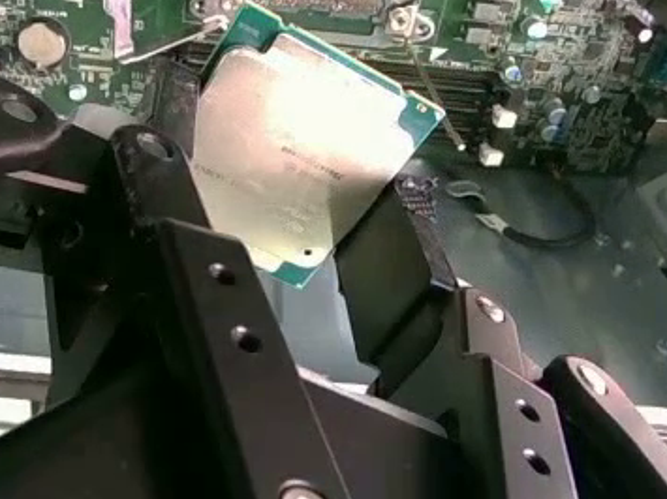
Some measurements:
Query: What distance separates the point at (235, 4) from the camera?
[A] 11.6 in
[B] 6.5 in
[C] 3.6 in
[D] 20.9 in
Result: A
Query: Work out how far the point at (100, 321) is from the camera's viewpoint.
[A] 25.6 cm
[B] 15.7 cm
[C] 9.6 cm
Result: C
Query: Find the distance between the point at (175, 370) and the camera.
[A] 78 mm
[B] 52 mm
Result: A
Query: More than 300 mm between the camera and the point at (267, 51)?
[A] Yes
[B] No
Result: B
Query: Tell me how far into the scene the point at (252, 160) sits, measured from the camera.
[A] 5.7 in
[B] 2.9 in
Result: A
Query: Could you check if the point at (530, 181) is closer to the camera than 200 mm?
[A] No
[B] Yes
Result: A
